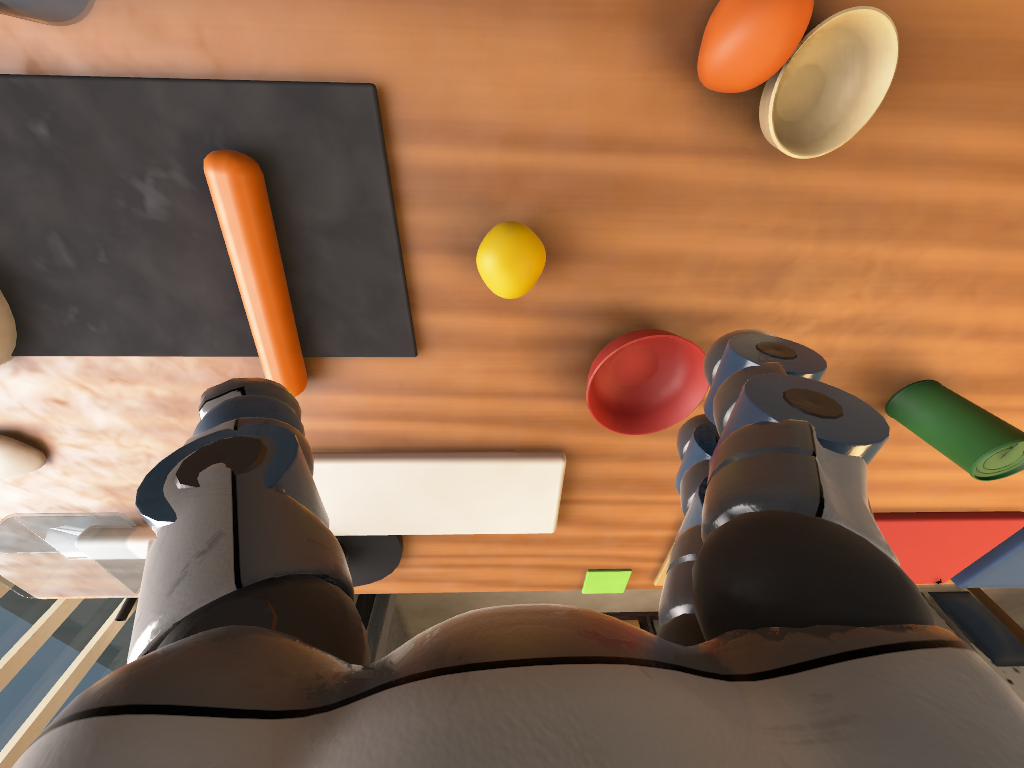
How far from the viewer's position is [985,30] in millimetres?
244

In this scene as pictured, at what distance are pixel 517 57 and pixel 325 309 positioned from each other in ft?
0.835

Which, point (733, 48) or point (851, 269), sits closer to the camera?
point (733, 48)

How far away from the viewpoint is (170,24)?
0.233m

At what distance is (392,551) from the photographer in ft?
1.867

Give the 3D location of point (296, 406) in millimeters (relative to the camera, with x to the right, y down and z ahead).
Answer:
(-64, 7, 106)

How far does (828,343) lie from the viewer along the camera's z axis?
38.4 centimetres

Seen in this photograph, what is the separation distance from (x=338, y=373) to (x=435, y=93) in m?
0.273

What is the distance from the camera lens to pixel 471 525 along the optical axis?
1.703 feet

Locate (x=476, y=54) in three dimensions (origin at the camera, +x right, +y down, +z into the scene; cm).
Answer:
(-2.4, -22.5, 24.5)

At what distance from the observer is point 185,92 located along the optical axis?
0.247 meters

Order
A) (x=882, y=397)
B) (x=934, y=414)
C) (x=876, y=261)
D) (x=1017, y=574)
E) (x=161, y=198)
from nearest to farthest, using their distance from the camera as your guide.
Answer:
(x=161, y=198), (x=876, y=261), (x=934, y=414), (x=882, y=397), (x=1017, y=574)

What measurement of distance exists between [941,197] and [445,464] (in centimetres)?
53.5

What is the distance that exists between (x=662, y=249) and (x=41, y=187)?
50.2cm

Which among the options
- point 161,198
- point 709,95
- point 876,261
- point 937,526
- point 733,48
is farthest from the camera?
point 937,526

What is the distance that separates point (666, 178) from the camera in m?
0.291

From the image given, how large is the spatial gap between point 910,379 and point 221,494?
0.620 m

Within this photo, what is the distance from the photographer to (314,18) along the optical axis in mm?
233

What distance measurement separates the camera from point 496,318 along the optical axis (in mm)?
358

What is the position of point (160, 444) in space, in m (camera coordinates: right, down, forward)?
(-0.435, 0.075, 0.444)

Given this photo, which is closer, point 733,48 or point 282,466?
point 282,466

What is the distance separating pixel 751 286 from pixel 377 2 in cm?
36.9

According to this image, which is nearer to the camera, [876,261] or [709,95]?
[709,95]
